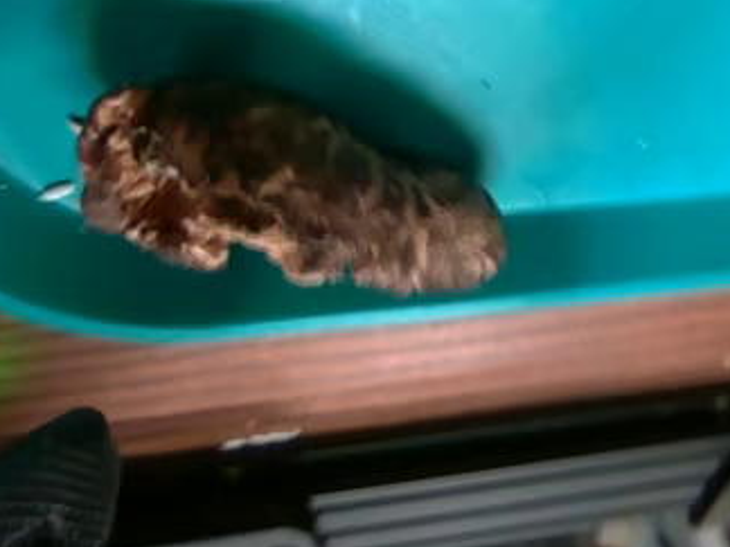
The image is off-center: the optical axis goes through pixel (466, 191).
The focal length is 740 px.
Q1. Roughly where is the brown food scrap relative to the camera, in m? Use x forward, y left, z up for the axes and give x, y, z.
A1. (0.103, 0.034, 0.003)

